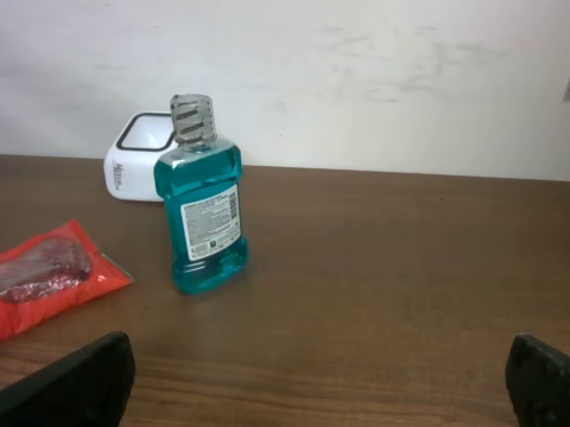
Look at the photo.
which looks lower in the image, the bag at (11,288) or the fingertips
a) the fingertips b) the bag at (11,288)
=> a)
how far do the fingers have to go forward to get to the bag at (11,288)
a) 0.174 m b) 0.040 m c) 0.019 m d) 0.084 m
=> a)
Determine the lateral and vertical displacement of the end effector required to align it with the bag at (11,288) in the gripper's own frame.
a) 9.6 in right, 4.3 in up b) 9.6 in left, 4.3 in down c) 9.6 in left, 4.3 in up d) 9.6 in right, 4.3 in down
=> b)
